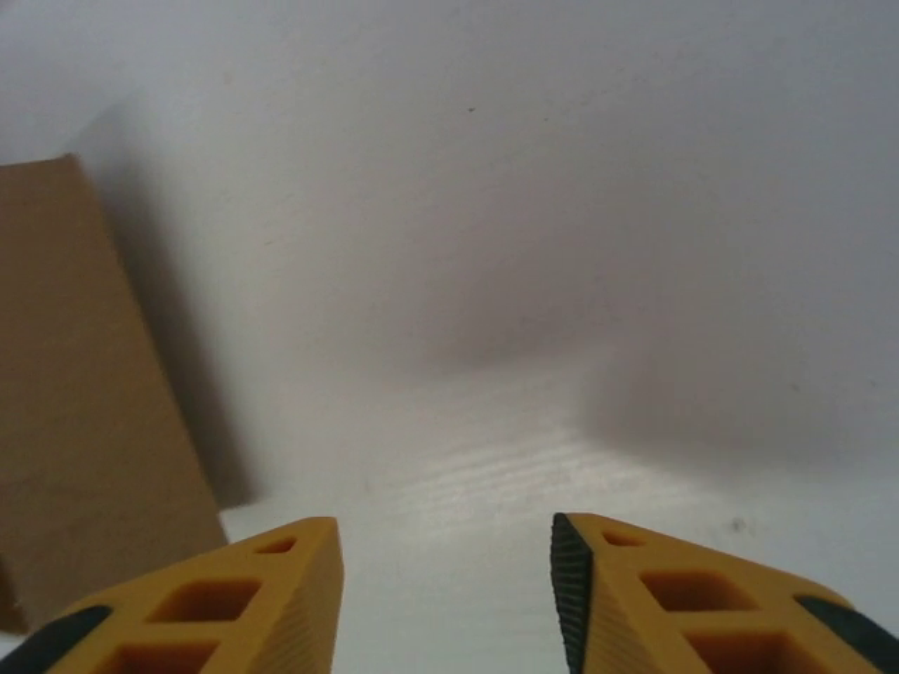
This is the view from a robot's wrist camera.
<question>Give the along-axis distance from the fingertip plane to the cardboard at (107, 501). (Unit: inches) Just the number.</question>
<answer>0.7</answer>
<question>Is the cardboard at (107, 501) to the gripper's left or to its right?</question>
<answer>left</answer>
